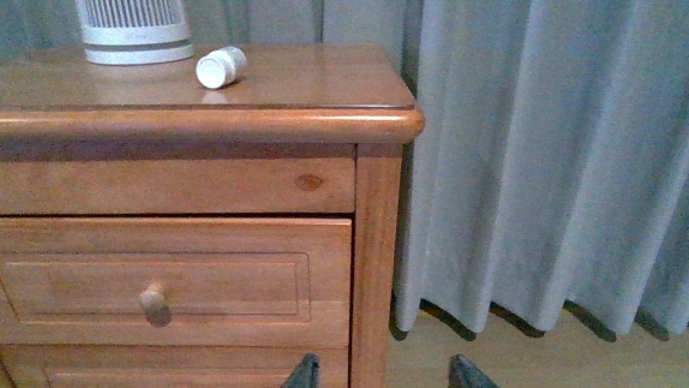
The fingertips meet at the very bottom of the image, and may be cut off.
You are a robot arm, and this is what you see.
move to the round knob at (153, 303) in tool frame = left by 8 inches; down by 8 inches; forward by 12 inches
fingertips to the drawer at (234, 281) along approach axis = 12 inches
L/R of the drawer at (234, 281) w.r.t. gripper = left
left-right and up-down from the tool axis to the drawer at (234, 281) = left by 4 inches; down by 7 inches
